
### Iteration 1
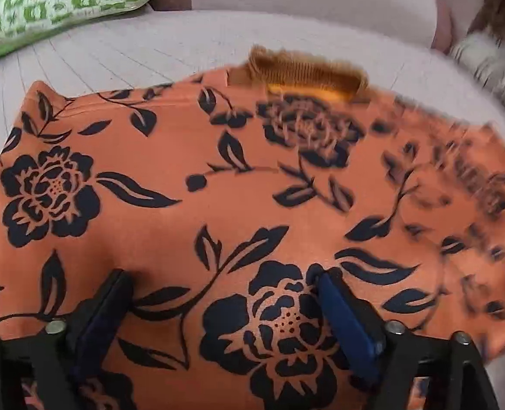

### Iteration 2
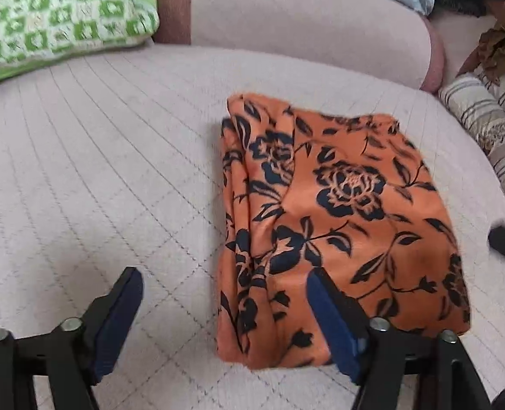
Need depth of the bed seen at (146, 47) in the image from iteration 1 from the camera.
28.2 cm
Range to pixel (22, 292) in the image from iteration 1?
8.4 cm
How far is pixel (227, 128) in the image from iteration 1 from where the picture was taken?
16.1 cm
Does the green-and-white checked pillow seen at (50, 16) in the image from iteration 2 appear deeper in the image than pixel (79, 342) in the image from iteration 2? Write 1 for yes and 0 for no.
1
